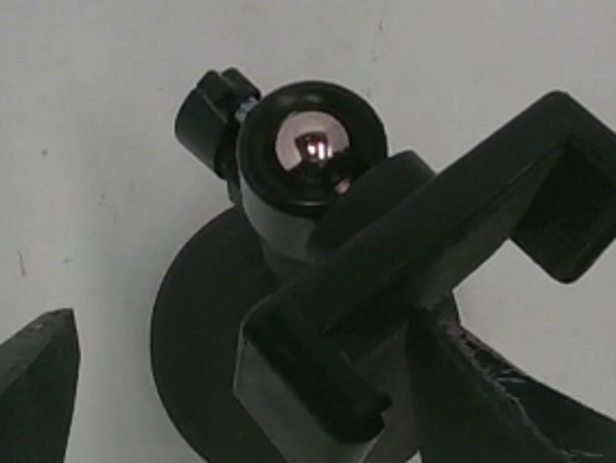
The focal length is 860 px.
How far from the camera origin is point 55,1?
0.372m

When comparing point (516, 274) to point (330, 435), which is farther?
point (516, 274)

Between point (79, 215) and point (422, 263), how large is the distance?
9.00 inches

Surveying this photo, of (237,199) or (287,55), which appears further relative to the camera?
(287,55)

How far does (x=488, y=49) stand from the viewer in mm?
365

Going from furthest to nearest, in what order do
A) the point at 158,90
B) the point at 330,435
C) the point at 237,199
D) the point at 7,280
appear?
the point at 158,90
the point at 7,280
the point at 237,199
the point at 330,435

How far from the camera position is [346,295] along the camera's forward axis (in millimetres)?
135

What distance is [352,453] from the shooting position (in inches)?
5.17

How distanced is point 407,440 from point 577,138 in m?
0.181

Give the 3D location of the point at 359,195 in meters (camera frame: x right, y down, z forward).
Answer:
(0.009, -0.006, 0.149)

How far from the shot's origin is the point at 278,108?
0.162 metres

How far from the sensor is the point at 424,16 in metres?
0.371

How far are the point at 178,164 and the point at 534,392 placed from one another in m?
0.262

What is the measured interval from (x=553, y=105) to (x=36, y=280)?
0.235 m

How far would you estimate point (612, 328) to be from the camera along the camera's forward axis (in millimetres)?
328

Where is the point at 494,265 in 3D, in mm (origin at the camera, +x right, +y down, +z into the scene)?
(72, 13, 335)

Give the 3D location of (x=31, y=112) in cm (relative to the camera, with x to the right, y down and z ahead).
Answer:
(-11.8, -5.1, 35.4)

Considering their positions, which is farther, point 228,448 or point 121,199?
point 121,199

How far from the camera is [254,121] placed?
0.162 meters

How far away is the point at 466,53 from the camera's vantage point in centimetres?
36.5

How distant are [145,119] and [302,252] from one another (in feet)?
0.668

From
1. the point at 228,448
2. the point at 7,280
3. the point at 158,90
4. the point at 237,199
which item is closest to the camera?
the point at 237,199

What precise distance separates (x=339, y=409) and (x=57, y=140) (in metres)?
0.257
